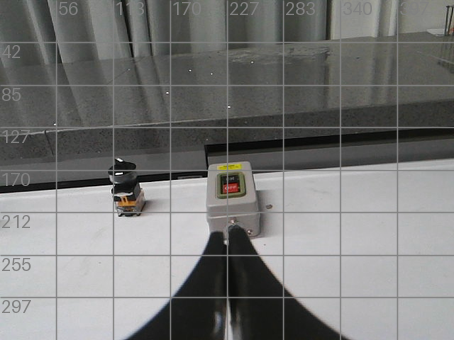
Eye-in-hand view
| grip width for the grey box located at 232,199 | 5.8 centimeters |
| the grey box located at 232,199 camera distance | 38.6 centimeters |
